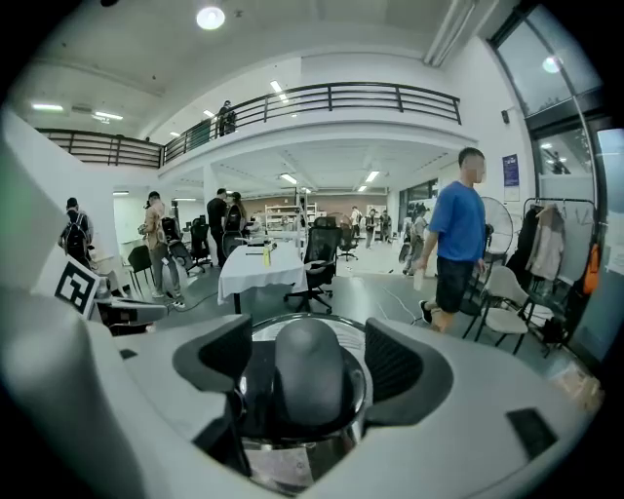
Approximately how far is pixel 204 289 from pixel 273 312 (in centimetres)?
136.8

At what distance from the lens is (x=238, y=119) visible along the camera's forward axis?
2.457 m

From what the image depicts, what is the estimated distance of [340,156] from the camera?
3.311 m

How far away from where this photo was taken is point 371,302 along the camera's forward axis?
5.920 ft

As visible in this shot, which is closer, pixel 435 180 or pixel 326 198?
pixel 435 180

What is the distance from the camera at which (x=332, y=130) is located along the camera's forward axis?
202.1cm

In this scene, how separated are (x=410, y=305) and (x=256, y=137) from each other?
3.721 m

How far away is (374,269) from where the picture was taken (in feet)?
11.105

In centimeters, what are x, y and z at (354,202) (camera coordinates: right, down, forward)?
(162.9, -159.9, 506.6)

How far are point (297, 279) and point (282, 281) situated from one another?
121 mm

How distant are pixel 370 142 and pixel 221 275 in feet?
9.238

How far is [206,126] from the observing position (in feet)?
8.633

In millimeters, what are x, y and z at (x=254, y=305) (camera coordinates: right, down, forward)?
(-713, 777, 1794)

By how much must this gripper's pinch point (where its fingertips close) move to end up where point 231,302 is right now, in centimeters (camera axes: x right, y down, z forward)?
(-105.8, 71.9, 170.7)

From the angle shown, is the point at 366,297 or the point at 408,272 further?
the point at 408,272

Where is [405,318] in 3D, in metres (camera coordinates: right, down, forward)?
(1.100, 0.825, 1.418)

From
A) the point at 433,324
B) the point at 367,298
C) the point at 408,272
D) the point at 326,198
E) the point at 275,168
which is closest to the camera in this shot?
the point at 433,324

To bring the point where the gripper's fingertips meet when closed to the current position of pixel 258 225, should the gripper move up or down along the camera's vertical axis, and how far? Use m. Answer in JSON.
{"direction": "up", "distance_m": 0.490}

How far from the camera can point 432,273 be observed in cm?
260.9

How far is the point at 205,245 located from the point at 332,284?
2.808m

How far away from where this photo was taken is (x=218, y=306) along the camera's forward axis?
1706 millimetres

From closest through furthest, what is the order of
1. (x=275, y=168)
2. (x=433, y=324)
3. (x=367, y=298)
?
(x=433, y=324)
(x=367, y=298)
(x=275, y=168)

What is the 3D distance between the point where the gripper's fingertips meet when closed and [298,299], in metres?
1.964

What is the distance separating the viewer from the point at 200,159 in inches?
105.84

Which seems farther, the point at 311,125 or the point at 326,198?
the point at 326,198

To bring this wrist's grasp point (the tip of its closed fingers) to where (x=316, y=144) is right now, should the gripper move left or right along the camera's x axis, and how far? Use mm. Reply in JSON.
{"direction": "right", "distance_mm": 133}

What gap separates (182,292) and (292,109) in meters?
3.855
